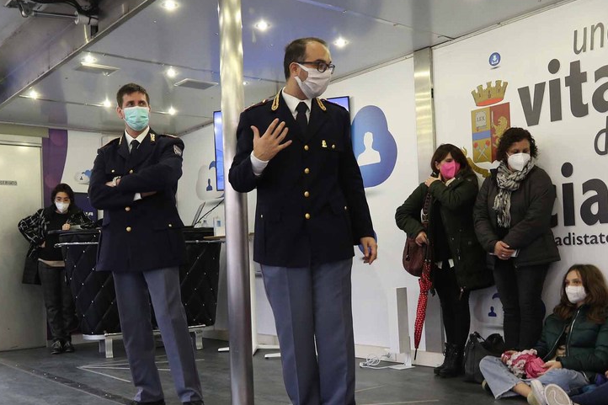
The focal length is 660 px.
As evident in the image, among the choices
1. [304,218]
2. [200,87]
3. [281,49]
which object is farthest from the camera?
[200,87]

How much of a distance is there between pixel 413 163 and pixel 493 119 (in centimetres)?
82

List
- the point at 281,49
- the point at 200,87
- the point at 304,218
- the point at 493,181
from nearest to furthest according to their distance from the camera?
the point at 304,218 → the point at 493,181 → the point at 281,49 → the point at 200,87

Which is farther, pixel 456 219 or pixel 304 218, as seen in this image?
pixel 456 219

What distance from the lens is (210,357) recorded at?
5928mm

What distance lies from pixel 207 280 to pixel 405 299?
7.69 ft

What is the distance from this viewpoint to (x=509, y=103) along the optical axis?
4.86 metres

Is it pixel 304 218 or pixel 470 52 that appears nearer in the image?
pixel 304 218

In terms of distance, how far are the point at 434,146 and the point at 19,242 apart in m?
4.95

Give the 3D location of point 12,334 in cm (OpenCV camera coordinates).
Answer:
(-330, 149, 734)

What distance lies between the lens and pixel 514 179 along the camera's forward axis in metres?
4.37

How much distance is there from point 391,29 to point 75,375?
3.61m

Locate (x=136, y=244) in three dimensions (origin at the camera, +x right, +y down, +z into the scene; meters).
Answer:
(-0.88, 0.22, 3.43)

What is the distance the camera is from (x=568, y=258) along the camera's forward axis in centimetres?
446

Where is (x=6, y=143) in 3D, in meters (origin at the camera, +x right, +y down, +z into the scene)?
(-3.41, -0.67, 7.59)

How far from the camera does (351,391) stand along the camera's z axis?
9.14 feet

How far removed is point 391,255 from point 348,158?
2818mm

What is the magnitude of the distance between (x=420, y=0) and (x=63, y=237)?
3.99 m

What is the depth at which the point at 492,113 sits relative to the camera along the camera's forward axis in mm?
4960

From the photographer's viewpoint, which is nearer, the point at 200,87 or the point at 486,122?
the point at 486,122

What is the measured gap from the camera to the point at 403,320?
5.24 m

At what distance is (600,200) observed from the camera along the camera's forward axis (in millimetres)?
4303

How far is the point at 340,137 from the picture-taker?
116 inches
